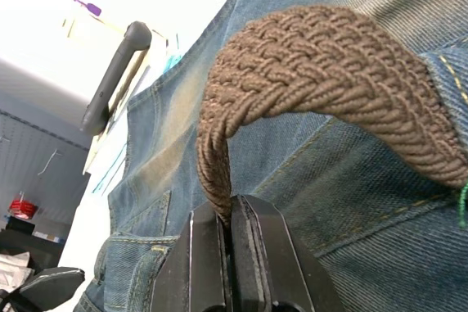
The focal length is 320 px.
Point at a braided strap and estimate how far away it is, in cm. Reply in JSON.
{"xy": [323, 60], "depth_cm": 6.1}
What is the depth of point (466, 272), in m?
0.073
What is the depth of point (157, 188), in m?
0.301
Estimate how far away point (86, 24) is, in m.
0.706
